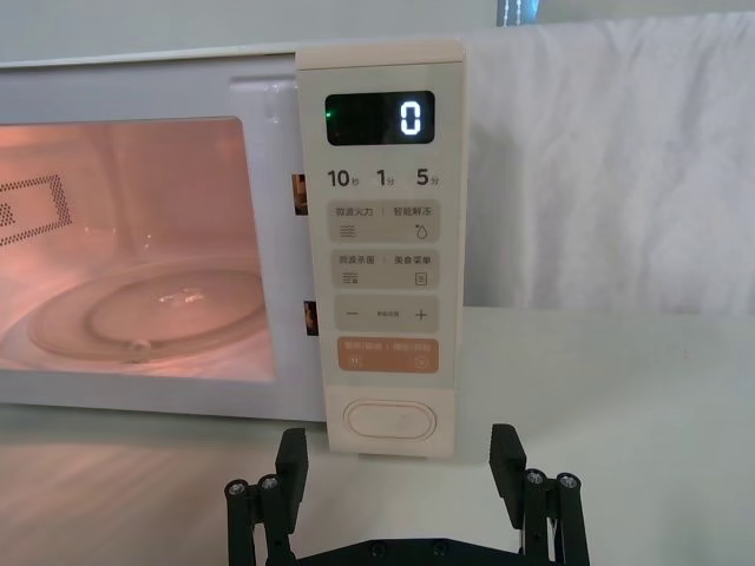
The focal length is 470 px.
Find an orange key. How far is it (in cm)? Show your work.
Position in the image: (387, 354)
Endpoints: (338, 354), (438, 356)
Size in pixels = √((438 - 338)² + (356 - 354)²) = 100 px
True size ≈ 5.8 cm
Depth = focal length × true size / size in pixels = 470 × 5.8 / 100 = 27.3 cm
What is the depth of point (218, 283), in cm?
48.7
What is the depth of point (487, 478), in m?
0.299
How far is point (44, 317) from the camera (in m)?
0.422
